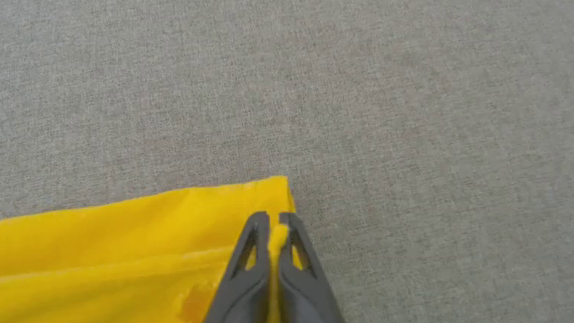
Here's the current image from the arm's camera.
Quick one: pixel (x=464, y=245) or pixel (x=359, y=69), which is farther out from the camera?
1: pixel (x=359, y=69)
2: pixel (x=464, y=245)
1
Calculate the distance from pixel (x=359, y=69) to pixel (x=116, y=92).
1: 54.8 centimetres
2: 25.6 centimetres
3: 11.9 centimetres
3
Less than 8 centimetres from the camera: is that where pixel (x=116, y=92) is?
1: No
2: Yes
1
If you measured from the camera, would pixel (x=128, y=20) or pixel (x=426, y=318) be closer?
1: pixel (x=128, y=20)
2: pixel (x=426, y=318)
2
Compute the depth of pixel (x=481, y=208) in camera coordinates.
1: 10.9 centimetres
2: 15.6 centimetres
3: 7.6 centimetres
2
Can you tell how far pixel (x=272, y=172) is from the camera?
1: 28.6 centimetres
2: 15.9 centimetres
2
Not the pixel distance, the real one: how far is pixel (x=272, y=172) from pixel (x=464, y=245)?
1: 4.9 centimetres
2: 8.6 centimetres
2
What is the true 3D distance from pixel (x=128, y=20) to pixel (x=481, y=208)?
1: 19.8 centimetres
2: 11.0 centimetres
1
